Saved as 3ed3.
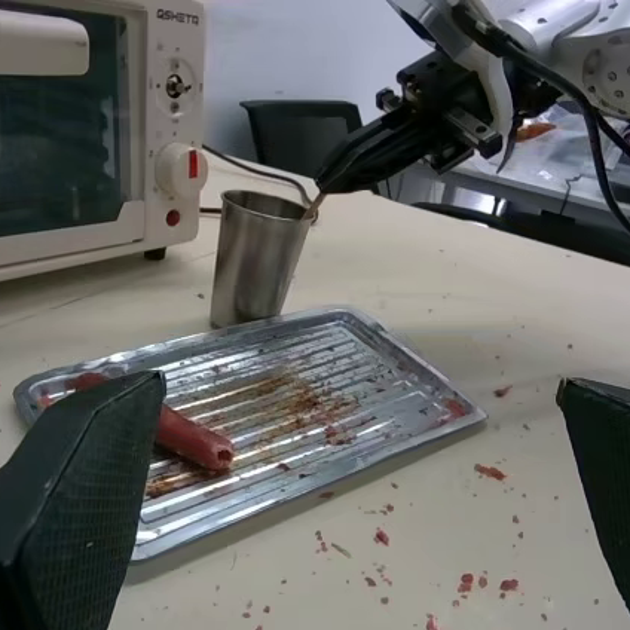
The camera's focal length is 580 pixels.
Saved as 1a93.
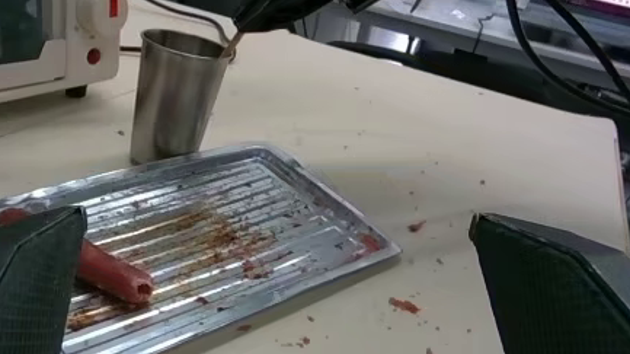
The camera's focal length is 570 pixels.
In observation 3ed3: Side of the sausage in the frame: left.
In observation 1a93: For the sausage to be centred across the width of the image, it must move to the right.
